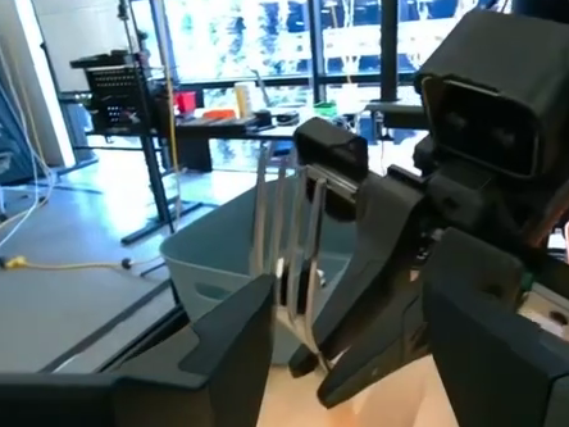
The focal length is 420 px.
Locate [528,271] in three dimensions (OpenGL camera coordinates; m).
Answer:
(0.089, -0.021, -0.145)

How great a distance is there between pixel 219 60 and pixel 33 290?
2287 millimetres

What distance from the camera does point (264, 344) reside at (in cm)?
9.0

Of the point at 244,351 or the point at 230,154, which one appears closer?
the point at 244,351

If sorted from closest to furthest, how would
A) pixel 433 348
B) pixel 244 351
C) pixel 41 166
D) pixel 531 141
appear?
pixel 244 351 → pixel 433 348 → pixel 531 141 → pixel 41 166

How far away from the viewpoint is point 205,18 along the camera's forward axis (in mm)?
3537

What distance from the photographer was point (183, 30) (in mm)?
3653

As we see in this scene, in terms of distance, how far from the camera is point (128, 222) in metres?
3.296

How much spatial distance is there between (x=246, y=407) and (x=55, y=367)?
208.9 centimetres

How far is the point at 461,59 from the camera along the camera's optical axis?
0.137 meters

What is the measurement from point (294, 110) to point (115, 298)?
1.425 metres

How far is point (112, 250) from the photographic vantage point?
2.859 metres

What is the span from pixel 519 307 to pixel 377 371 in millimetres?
58

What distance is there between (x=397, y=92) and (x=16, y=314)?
221.2 cm

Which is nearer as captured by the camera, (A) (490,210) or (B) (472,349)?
(B) (472,349)

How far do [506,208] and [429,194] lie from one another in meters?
0.029

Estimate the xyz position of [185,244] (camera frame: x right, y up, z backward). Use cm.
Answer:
(-11.3, -3.6, -48.6)

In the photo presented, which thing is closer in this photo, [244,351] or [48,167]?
[244,351]

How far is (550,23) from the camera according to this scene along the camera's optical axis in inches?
5.10

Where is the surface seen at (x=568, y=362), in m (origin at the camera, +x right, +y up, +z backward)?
(0.043, -0.022, -0.059)

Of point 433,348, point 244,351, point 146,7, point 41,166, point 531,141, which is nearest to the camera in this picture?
point 244,351

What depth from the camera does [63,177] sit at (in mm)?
4491

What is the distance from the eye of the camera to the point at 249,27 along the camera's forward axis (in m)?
3.422
